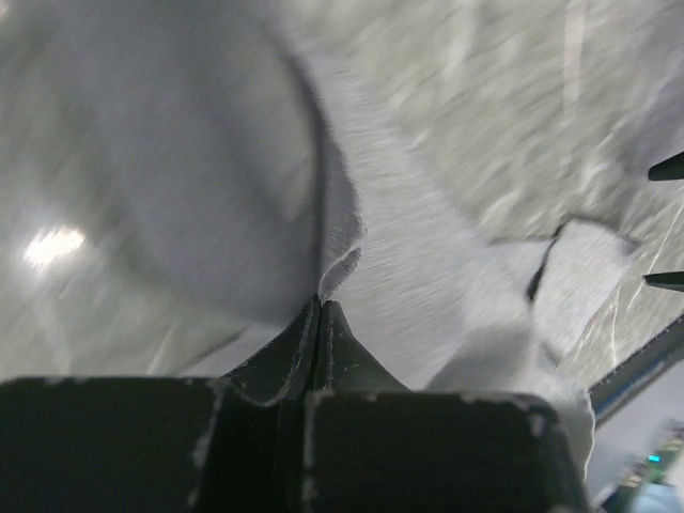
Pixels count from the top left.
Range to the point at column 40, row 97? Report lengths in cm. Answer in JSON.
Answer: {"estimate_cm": 10.6}
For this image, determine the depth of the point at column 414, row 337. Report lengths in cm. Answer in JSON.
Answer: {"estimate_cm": 21.9}
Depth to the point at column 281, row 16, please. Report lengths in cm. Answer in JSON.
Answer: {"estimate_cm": 12.4}
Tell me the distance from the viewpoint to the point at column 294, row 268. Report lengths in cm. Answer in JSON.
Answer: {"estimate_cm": 17.2}
